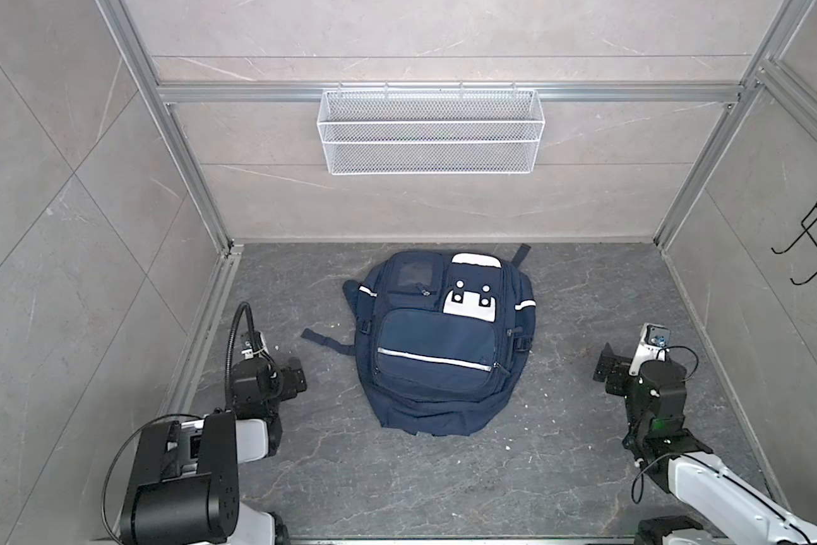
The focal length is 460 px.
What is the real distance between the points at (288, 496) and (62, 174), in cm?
65.3
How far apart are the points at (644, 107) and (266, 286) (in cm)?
95.5
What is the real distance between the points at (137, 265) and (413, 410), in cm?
61.0
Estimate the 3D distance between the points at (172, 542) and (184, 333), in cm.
74.0
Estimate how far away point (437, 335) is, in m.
0.955
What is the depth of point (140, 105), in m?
0.917
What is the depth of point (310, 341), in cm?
103.2
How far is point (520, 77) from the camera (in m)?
0.925
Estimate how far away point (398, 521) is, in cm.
80.5
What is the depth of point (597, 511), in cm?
81.6
